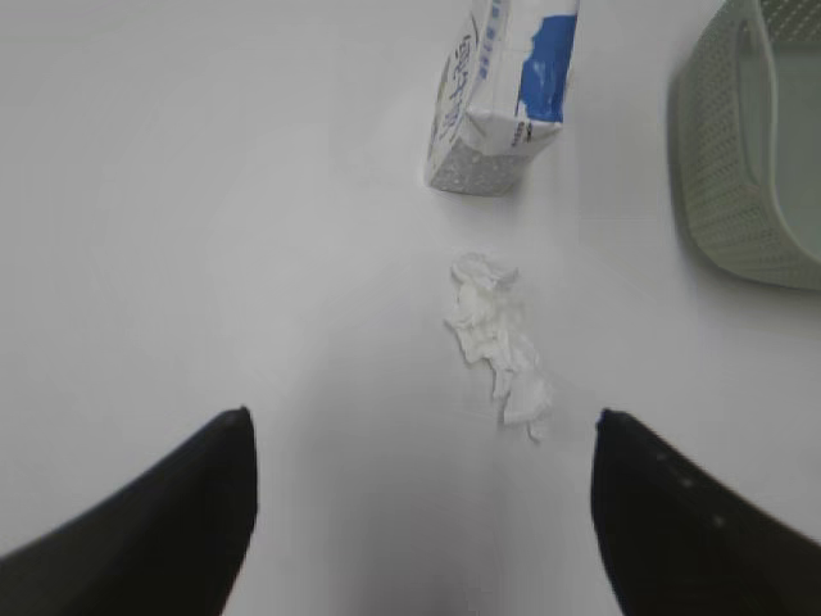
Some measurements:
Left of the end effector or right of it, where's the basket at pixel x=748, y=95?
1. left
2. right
2
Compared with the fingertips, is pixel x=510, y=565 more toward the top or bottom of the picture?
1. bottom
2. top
1
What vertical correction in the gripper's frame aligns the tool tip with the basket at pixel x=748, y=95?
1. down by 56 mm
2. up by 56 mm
2
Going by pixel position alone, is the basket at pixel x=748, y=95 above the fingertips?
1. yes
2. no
1
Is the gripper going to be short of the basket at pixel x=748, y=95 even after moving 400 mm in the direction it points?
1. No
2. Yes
1
